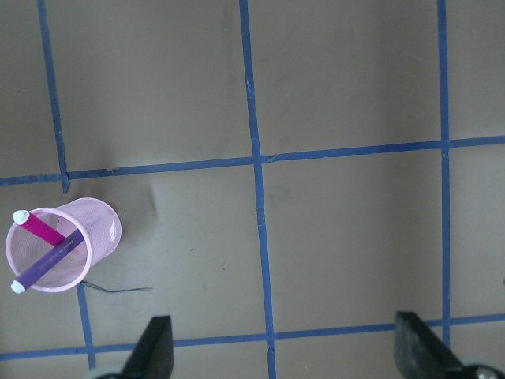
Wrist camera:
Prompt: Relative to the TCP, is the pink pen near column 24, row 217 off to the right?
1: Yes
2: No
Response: 2

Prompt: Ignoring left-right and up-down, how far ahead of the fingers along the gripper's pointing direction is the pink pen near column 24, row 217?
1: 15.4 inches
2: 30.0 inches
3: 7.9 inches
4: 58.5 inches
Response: 3

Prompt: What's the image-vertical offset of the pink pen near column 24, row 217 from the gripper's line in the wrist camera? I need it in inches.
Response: Up 0.5 inches.

